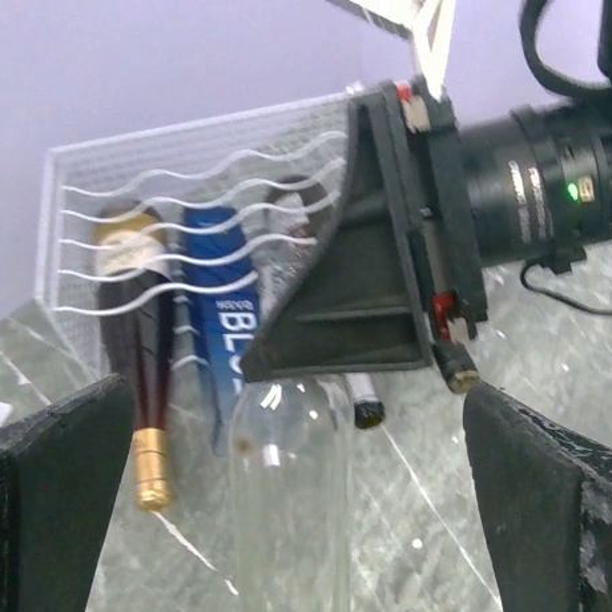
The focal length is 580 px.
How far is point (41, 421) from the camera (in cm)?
10.8
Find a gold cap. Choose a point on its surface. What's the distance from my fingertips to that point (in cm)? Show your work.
Where the fingertips would meet: pixel (296, 390), depth ≈ 14.9 cm
Gold cap: pixel (151, 458), depth ≈ 45.5 cm
Ahead = object depth - fingertip depth = 45.5 - 14.9 = 30.6 cm
Right of the fingertips ≈ -12.8 cm
Down from the fingertips ≈ 9.0 cm
Straight-line distance = √(ahead² + right² + down²) = √(30.6² + (-12.8)² + 9.0²) = 34.4 cm
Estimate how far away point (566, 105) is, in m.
0.209
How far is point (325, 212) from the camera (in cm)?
57.8
